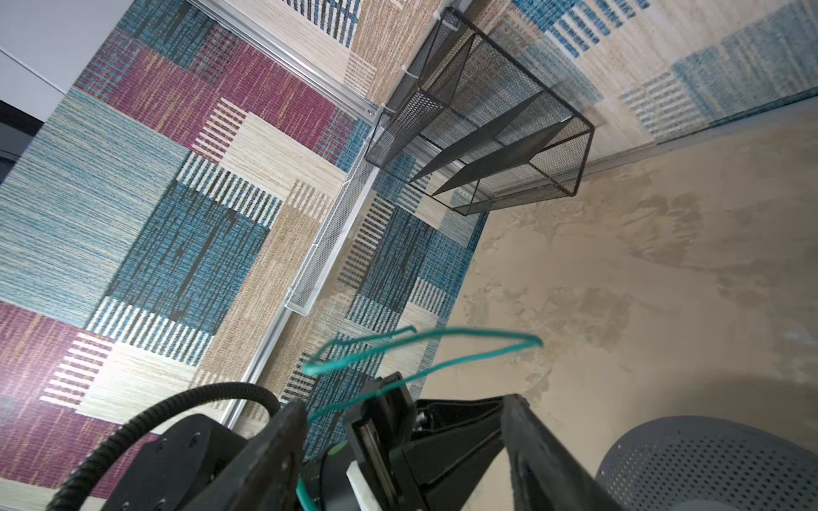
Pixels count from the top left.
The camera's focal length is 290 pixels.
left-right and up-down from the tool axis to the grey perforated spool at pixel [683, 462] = 235 mm to the right, 168 mm down
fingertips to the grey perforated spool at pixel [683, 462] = 299 mm
